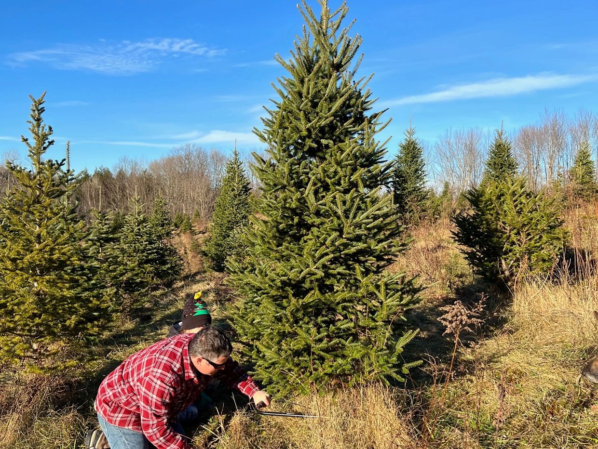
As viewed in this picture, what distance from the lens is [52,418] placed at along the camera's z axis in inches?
138

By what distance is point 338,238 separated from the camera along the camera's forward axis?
3678mm

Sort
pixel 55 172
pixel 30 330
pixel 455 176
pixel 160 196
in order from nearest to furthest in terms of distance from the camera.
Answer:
pixel 30 330, pixel 55 172, pixel 160 196, pixel 455 176

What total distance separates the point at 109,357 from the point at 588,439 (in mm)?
6564

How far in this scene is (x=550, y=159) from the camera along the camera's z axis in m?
9.35

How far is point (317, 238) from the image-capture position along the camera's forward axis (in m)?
3.74

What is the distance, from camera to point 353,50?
4312 mm

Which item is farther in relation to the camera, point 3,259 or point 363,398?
point 3,259

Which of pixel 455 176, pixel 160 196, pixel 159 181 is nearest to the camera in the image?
pixel 160 196

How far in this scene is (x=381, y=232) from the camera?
151 inches

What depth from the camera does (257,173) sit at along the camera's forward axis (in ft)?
13.2

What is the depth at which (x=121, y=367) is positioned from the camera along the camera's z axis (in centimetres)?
272

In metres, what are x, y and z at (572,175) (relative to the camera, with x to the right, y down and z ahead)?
(6.43, -1.15, 8.42)

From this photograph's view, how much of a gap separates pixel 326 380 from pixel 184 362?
1.48m

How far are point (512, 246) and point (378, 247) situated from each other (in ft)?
16.2

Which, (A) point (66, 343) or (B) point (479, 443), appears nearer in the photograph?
(B) point (479, 443)

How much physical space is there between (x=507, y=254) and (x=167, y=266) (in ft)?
36.6

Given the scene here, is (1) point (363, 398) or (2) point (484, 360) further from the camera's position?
(2) point (484, 360)

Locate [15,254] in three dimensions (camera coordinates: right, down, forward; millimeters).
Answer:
(-4506, 471, 5684)

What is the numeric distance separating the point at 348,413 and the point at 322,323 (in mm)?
855

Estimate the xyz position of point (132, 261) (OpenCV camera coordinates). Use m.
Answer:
(-5.61, 1.26, 12.09)

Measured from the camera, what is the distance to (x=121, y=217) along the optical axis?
2072 cm

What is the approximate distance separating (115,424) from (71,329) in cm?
388
